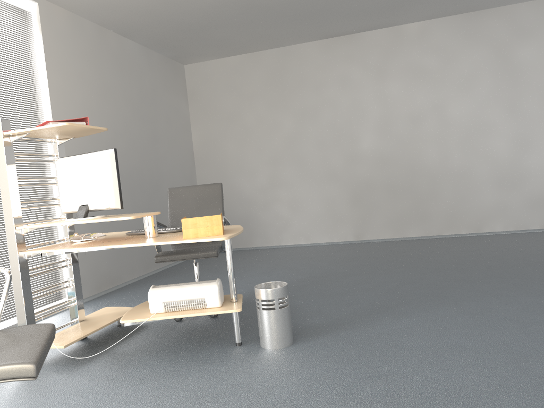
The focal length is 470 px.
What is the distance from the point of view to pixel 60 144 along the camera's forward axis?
11.1 ft

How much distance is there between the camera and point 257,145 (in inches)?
284

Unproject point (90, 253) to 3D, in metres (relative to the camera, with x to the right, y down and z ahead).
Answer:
(-1.89, 0.52, 4.90)

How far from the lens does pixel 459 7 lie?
6035mm

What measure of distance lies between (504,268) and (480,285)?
25.9 inches

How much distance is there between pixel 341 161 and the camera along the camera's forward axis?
689 cm

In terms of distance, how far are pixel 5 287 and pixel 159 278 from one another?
3851 mm

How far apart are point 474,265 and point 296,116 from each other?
3.50 metres

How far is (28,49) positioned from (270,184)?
3765mm

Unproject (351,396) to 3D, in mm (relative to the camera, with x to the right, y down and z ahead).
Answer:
(362, 872, 2132)

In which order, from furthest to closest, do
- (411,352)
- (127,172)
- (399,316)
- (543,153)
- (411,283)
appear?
(543,153) → (127,172) → (411,283) → (399,316) → (411,352)

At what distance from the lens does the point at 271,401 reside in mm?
2161

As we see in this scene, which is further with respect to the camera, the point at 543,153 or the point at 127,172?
the point at 543,153

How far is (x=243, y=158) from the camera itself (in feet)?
23.9

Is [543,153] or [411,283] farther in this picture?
[543,153]

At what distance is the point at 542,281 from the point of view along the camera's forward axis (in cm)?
374

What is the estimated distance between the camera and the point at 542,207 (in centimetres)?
622

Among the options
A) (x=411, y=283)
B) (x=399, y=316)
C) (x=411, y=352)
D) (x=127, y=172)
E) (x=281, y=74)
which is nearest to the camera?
(x=411, y=352)

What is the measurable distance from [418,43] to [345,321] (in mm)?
4681

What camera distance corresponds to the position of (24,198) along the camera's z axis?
4207mm

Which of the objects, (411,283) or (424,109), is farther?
(424,109)

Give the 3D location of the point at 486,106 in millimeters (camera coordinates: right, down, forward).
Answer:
(2879, -1306, 6312)

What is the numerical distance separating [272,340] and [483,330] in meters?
1.26
